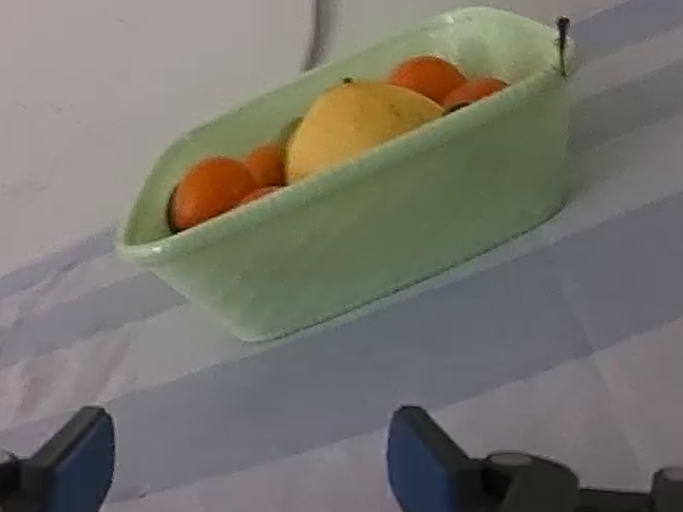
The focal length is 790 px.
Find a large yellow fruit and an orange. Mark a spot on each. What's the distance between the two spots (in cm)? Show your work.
Large yellow fruit: at (357, 114), depth ≈ 26.3 cm
Orange: at (215, 182), depth ≈ 28.4 cm
Offset in the image plane ≈ 5.3 cm
Depth offset = 28.4 − 26.3 = 2.1 cm
Straight-line distance = √(offset in the image plane² + depth offset²) = √(5.3² + 2.1²) = 5.7 cm
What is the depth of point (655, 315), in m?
0.19
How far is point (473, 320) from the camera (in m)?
0.23
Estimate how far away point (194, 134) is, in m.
0.39
